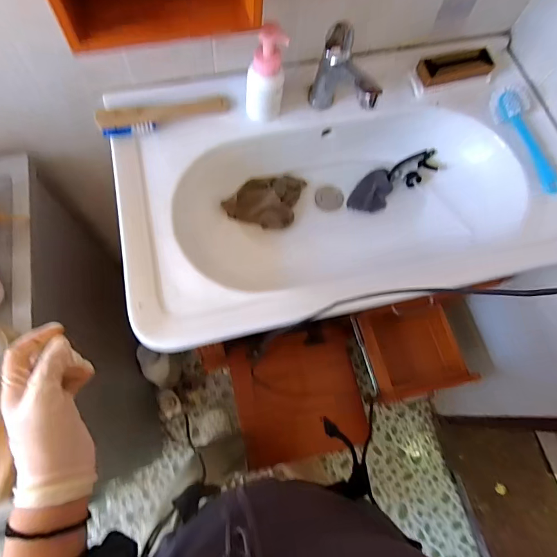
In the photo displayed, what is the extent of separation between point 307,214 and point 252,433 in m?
0.600

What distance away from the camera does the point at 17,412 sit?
0.274 metres

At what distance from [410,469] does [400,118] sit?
1.094 meters

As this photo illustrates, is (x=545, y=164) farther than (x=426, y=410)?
No

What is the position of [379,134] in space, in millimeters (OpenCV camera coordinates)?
(199, -291, 757)

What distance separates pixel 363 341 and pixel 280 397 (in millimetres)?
272

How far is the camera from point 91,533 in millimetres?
1123

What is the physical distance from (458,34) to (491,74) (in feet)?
0.330

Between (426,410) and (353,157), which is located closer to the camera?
(353,157)

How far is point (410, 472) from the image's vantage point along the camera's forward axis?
4.129 feet

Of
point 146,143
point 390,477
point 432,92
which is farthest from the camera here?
point 390,477

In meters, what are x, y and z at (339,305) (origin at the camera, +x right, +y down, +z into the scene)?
(0.079, 0.036, 0.506)

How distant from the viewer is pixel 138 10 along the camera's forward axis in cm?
48.4

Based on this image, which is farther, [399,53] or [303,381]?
[303,381]

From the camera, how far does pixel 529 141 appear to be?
689mm

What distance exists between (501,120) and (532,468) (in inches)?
43.82

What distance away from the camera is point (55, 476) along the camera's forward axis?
0.263 meters

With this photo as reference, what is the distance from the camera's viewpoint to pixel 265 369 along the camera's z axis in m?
1.013

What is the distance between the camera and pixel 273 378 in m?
1.019

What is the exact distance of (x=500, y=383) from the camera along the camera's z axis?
1.004 meters

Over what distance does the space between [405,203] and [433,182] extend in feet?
0.221

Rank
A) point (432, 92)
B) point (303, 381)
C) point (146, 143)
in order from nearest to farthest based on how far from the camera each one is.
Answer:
point (146, 143)
point (432, 92)
point (303, 381)

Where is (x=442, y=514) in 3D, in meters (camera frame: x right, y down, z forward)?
(0.513, 0.749, 1.224)
